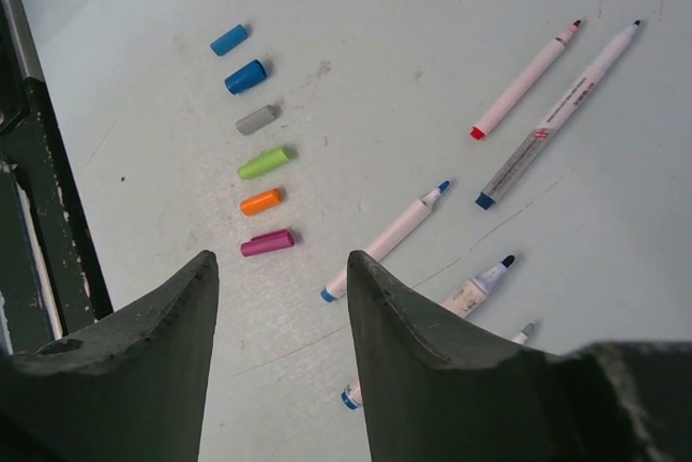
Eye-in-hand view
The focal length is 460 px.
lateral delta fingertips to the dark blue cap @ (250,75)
25 mm to the left
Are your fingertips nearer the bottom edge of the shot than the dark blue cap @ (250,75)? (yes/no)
Yes
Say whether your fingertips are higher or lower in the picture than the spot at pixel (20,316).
Higher
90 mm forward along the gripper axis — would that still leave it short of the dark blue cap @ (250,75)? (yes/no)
Yes
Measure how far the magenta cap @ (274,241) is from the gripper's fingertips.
About 186 mm
